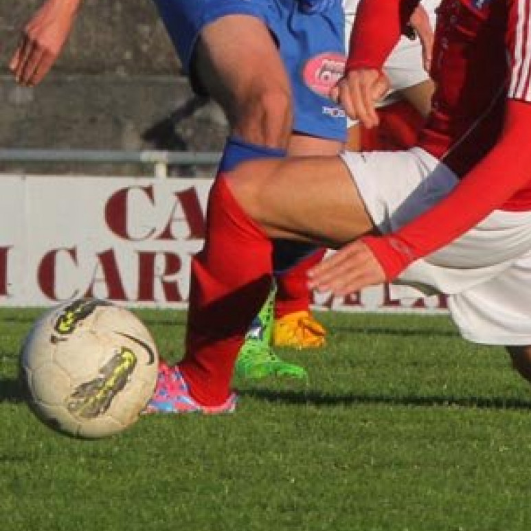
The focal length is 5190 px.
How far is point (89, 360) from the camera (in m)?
11.16
